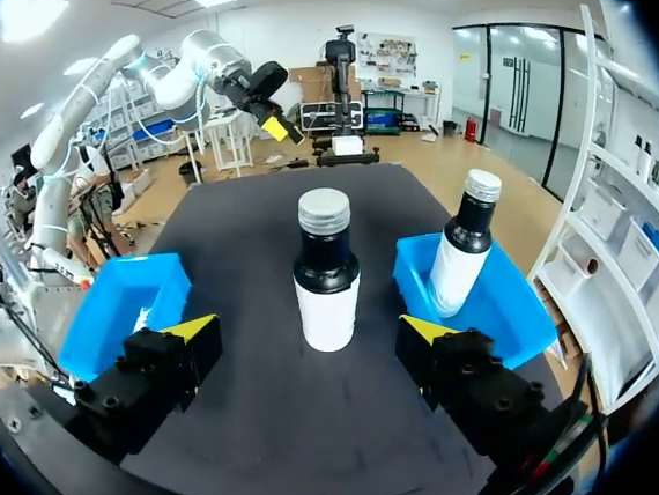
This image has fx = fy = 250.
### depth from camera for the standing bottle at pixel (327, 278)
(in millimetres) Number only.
207

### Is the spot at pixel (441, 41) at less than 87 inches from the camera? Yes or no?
no

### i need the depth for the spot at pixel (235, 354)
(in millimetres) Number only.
281

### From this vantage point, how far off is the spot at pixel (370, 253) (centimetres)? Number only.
42.8

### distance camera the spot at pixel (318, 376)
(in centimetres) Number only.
26.4

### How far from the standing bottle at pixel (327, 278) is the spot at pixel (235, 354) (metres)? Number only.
0.182

